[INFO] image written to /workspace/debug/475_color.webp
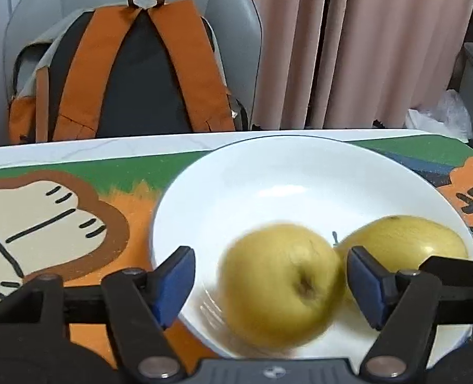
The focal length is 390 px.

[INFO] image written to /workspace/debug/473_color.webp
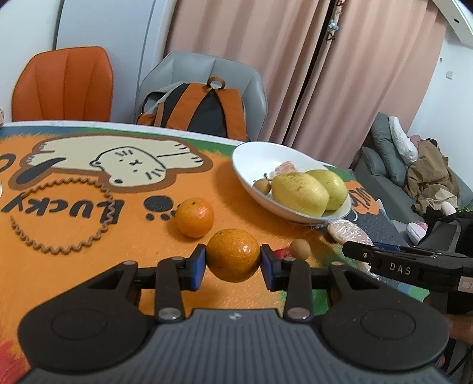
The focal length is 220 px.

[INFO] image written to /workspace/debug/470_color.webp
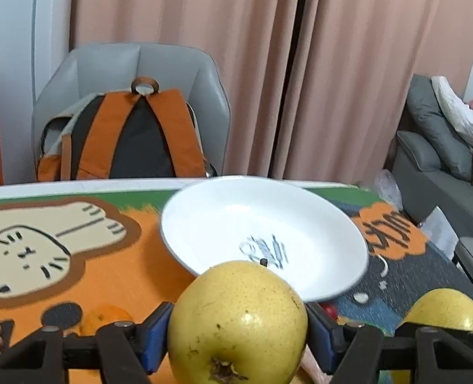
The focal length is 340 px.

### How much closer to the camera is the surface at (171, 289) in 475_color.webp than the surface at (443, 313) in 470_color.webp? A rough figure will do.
4 cm

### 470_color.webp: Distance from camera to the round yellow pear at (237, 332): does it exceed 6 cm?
yes

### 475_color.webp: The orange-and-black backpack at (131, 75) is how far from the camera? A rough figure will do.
approx. 54 cm

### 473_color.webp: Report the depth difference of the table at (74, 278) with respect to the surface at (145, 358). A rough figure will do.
approx. 11 cm

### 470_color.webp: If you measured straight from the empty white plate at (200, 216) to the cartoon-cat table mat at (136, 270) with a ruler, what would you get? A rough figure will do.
approx. 9 cm

